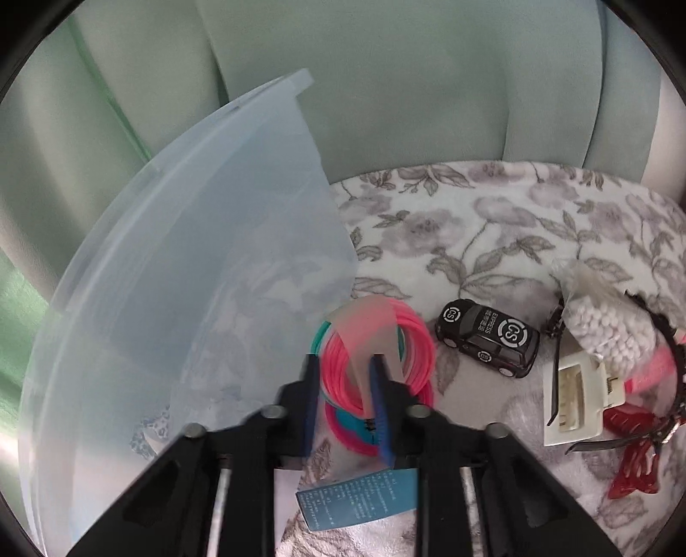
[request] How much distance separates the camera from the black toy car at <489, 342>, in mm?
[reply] ~107mm
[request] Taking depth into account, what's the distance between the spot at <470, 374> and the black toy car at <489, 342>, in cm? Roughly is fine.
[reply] ~2cm
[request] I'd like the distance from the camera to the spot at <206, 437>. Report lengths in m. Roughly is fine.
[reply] ~0.07m
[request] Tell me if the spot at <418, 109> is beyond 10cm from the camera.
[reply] yes
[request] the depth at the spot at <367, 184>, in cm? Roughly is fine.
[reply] ~23cm
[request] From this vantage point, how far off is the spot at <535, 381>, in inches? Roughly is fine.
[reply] ~4in
